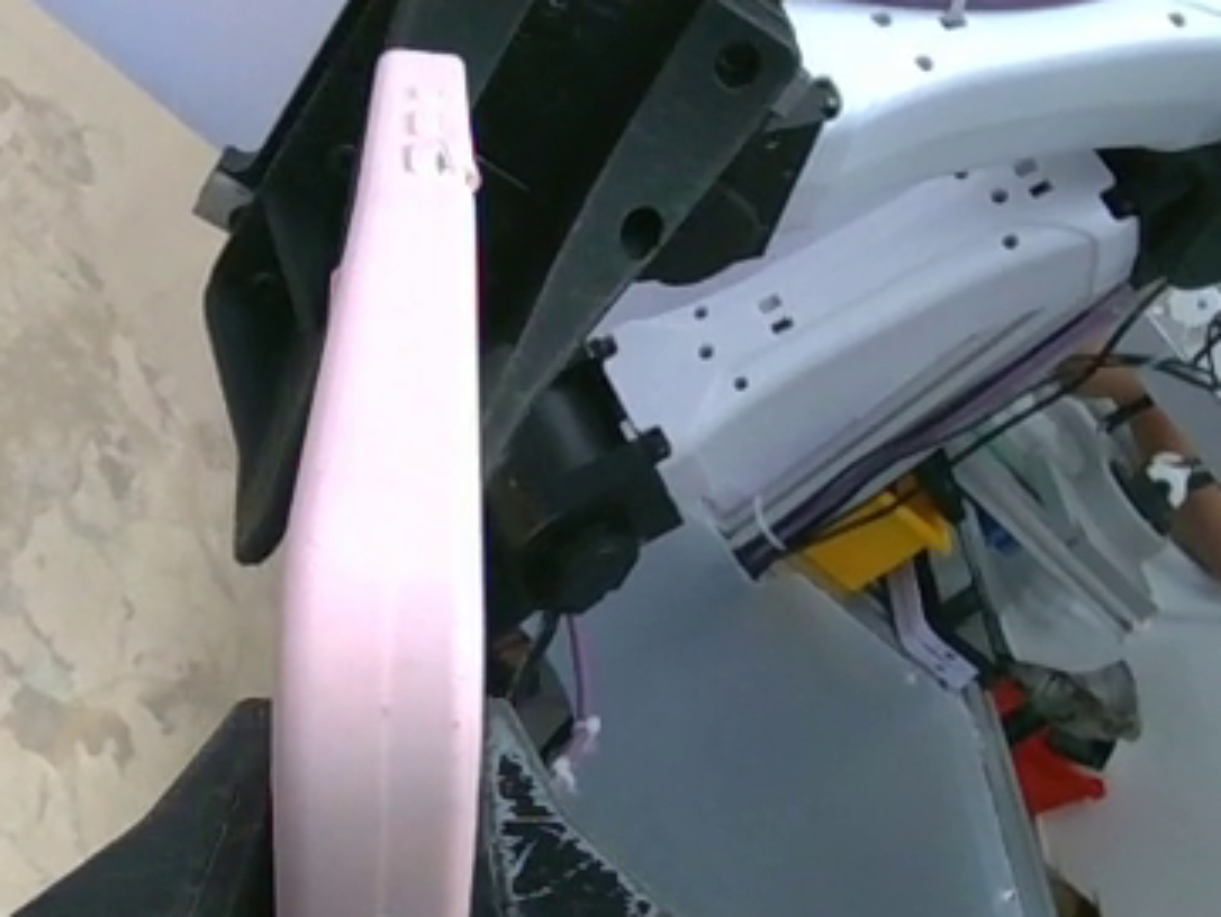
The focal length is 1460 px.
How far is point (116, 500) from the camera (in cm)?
56.5
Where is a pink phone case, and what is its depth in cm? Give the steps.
Position in the image: (382, 611)
Edges: (281, 662), (480, 662)
Apparent span = 480 - 281 = 199 px
Actual span ≈ 1.3 cm
Distance from the camera = focal length * actual span / apparent span = 1460 * 1.3 / 199 = 9.5 cm
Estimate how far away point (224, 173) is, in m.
0.289
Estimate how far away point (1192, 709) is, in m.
2.847
